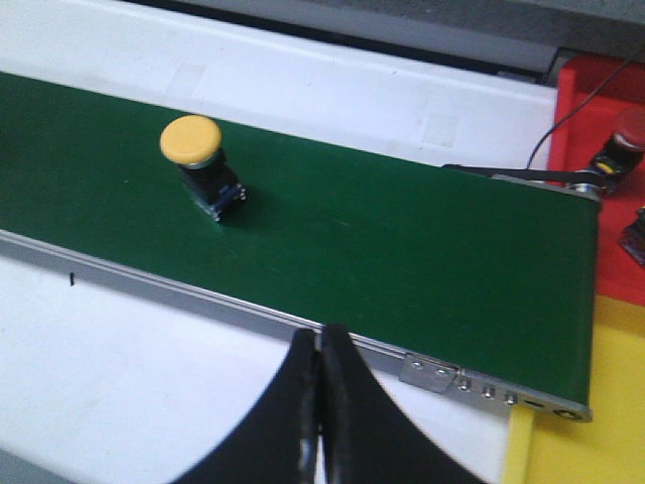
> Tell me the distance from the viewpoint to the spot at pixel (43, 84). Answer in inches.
17.7 in
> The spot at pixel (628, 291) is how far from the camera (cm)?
36.8 cm
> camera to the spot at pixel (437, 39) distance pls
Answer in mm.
512 mm
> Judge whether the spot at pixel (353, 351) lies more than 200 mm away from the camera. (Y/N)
N
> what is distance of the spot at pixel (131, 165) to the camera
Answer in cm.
39.8 cm
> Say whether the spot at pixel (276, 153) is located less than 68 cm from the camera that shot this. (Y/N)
Y
